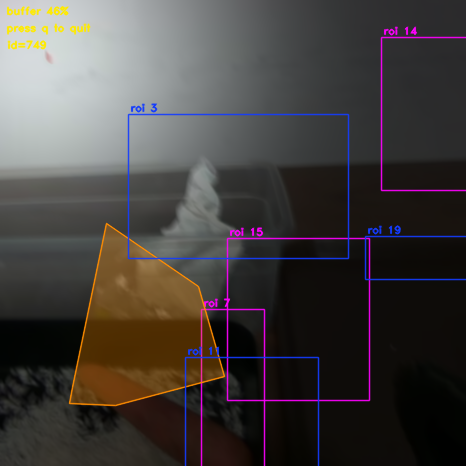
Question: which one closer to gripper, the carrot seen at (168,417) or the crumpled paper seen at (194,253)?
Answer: carrot

